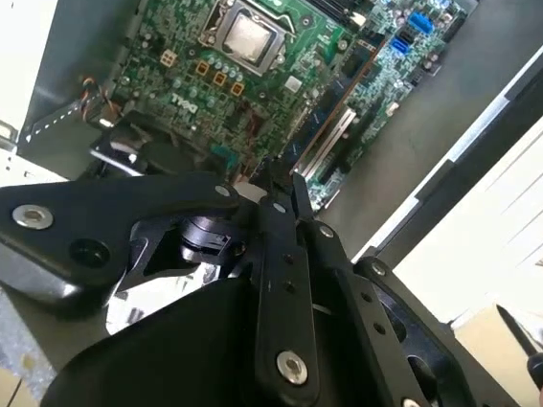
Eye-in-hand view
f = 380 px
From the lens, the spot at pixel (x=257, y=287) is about 0.081 meters away.
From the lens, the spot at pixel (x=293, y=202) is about 0.142 meters away.
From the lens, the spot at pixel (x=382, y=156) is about 0.359 meters away.
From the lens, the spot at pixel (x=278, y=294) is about 0.079 meters away.
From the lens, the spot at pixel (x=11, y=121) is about 0.230 meters away.
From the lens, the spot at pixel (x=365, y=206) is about 0.348 meters away.
